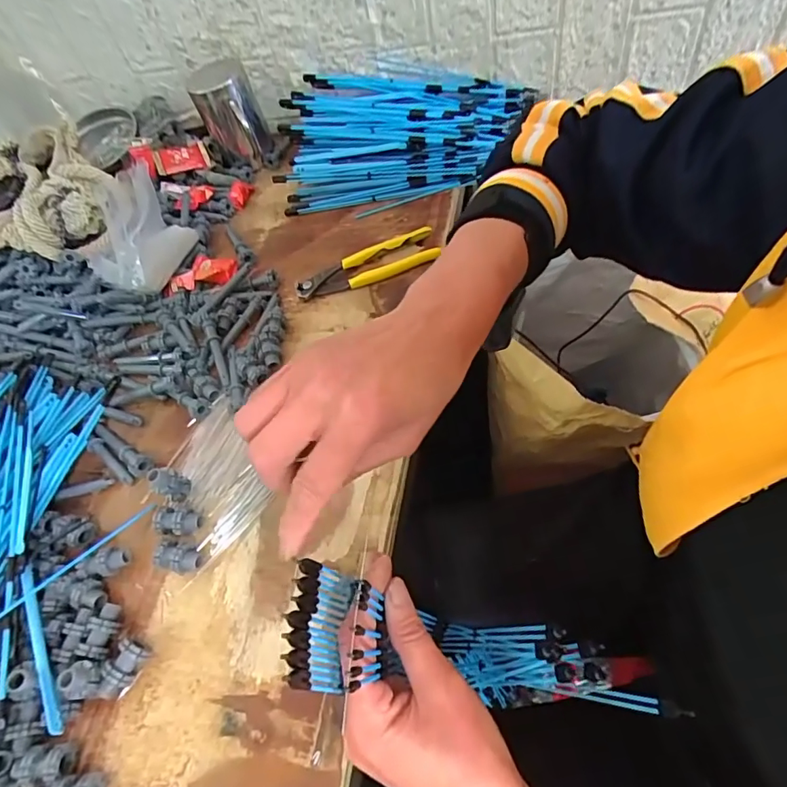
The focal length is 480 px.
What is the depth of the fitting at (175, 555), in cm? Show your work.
Edge pixels: (154, 553), (202, 562)
Actual size parallel to the image plane ~ 3.9 cm
Size in the image = sqrt((202 - 154)**2 + (562 - 553)**2) = 49 px
Depth = focal length * actual size / size in the image = 480 * 3.9 / 49 = 38.2 cm
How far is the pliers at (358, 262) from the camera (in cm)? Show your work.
Edge pixels: (299, 298), (436, 246)
Actual size parallel to the image plane ~ 16.4 cm
Size in the image = sqrt((436 - 299)**2 + (298 - 246)**2) = 147 px
Depth = focal length * actual size / size in the image = 480 * 16.4 / 147 = 53.6 cm
